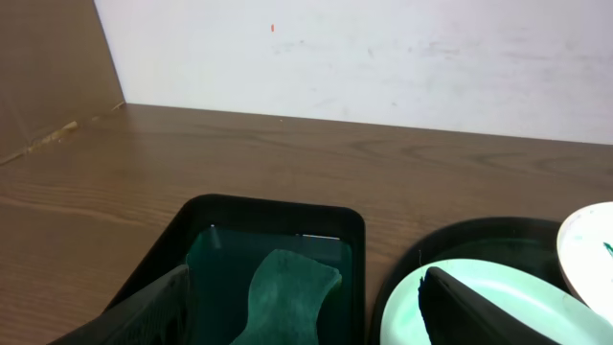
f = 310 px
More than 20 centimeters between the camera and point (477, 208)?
yes

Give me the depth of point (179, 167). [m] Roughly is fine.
about 0.47 meters

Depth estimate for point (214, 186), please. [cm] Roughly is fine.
about 43 centimeters

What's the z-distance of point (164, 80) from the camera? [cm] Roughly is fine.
about 65 centimeters

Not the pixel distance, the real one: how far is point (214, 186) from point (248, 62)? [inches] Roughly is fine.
about 11 inches

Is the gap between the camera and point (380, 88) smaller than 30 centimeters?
no

